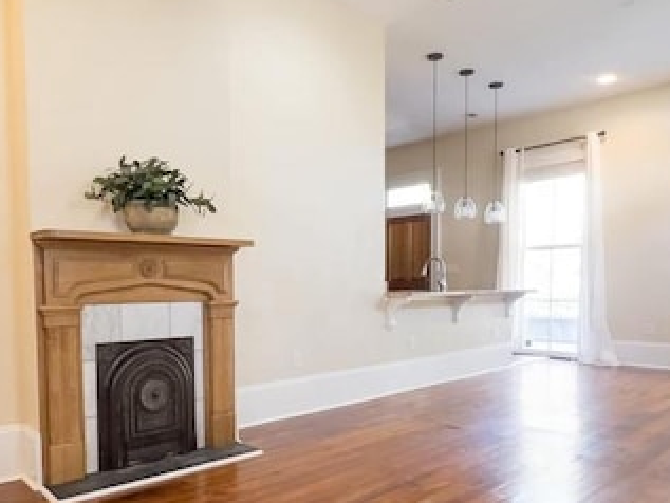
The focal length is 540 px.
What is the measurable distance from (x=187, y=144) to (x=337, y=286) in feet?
6.03

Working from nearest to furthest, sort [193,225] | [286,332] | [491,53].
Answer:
[193,225] → [286,332] → [491,53]

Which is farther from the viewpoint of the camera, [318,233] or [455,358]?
[455,358]

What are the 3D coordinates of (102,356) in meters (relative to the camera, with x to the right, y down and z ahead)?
(-1.30, 0.58, 2.80)

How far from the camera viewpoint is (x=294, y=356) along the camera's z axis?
4258 mm

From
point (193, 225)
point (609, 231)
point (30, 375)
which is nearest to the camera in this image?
point (30, 375)

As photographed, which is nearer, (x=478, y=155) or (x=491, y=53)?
(x=491, y=53)

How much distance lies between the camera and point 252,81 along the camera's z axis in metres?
4.14

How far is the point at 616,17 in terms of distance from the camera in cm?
537

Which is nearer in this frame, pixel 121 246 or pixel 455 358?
pixel 121 246

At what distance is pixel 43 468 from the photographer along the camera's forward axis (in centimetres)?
251

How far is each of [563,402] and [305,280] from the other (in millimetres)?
2474

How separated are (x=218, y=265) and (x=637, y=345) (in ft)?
18.8

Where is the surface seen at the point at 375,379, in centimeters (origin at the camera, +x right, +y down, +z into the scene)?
(33, 119, 491)

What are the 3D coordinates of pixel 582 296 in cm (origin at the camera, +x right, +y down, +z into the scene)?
(303, 64, 731)

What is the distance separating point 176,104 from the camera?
11.1 ft

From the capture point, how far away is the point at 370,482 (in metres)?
2.78

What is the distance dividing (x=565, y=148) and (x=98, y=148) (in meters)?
6.37

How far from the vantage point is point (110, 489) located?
251 cm

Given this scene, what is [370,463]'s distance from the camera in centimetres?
307

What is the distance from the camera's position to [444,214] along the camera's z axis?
8.61 m

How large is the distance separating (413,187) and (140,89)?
6.25 metres

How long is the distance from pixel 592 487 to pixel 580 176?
5.50m
